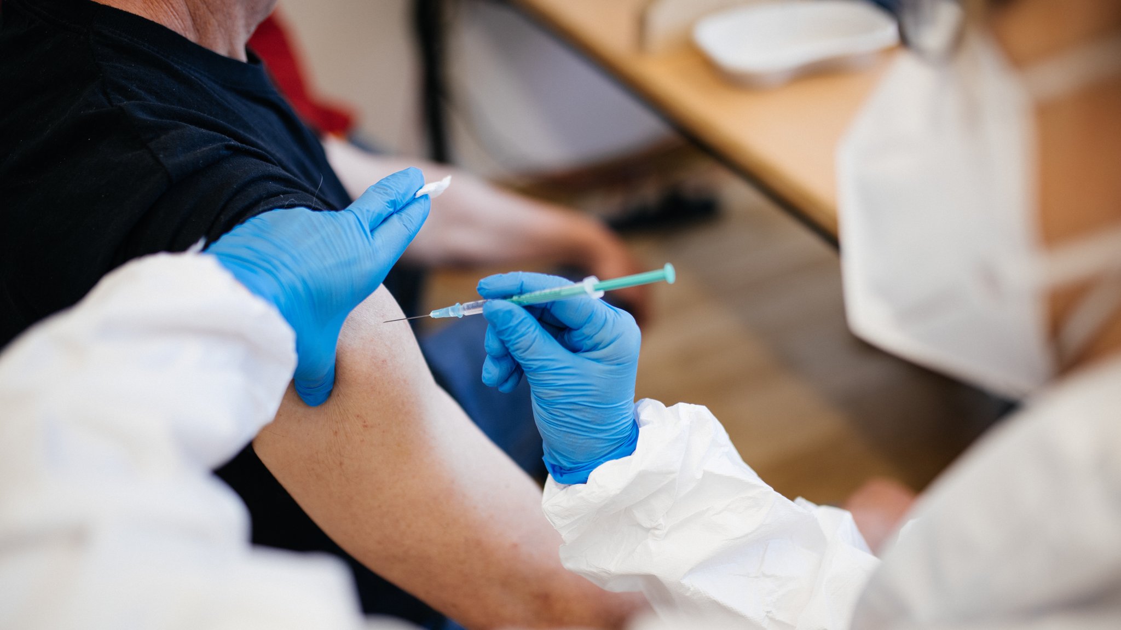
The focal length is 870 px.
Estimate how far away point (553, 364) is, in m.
0.568
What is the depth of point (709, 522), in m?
0.556
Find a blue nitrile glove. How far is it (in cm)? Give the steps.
Pixel: (325, 265)
Edges: (283, 314), (410, 168)
Apparent span = √((410 - 283)² + (314 - 168)²) = 194 px
Physical span ≈ 12.0 cm
Depth = focal length × physical span / apparent span = 870 × 12.0 / 194 = 53.8 cm
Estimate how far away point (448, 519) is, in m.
0.630
